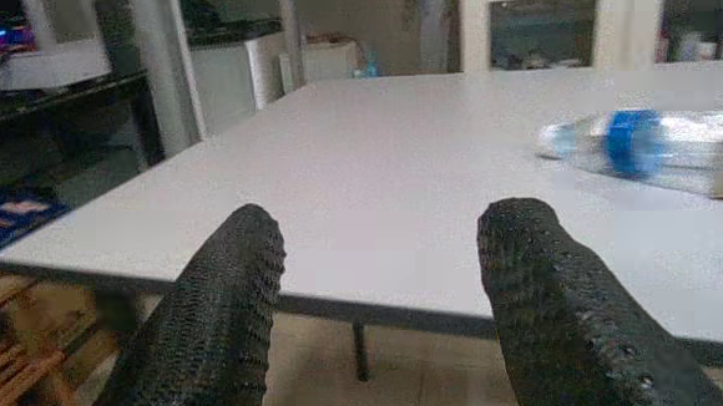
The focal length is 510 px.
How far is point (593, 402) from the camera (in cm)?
6.0
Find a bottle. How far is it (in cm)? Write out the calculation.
Position in the image: (672, 150)
Endpoints: (635, 180), (637, 110)
Size in pixels = sqrt((637 - 635)^2 + (180 - 110)^2) = 70 px
Physical size: about 5.6 cm
Depth = focal length * physical size / size in pixels = 510 * 5.6 / 70 = 40.8 cm
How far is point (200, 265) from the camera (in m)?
0.08
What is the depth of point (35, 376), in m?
0.92
